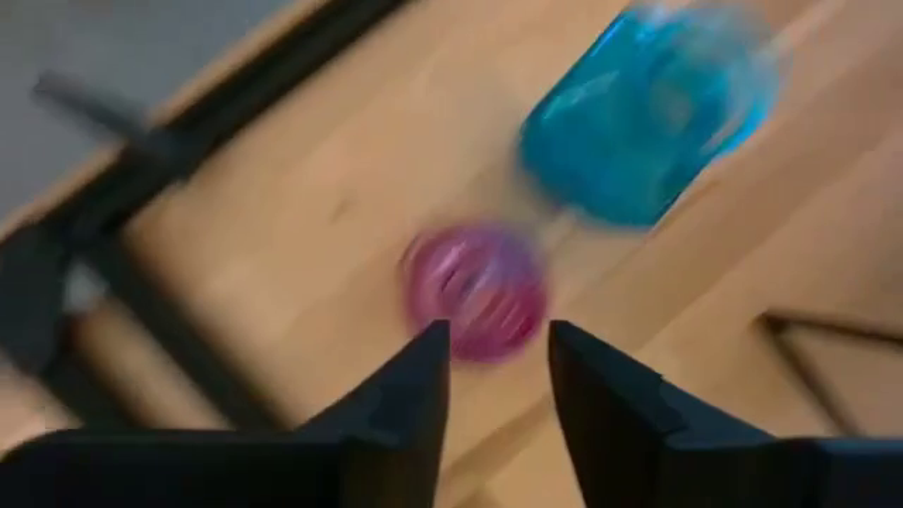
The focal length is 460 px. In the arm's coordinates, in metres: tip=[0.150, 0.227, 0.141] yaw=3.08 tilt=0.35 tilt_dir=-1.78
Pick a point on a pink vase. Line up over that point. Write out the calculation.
Pink vase: pixel (474, 288)
Going straight down, the gripper lands at: (460, 291)
Gap right in the picture: about 0.008 m
Gap up in the picture: about 0.001 m
Picture right, in the arm's axes = (cos(yaw), sin(yaw)) = (cos(3.08), sin(3.08)) = (-0.998, 0.062)
Picture up, in the arm's axes = (-sin(yaw), cos(yaw)) = (-0.062, -0.998)
Move = gap right * picture right + gap up * picture up = 0.008 * (-0.998, 0.062) + 0.001 * (-0.062, -0.998) = (-0.008, -0.001) m
Target = tip + move = (0.150, 0.227) + (-0.008, -0.001) = (0.142, 0.226) m
Distance to move = sqrt((-0.008)^2 + (-0.001)^2) = 0.008 m
Lined up before moving (within 0.02 m)? 0.008 < 0.02, so yes
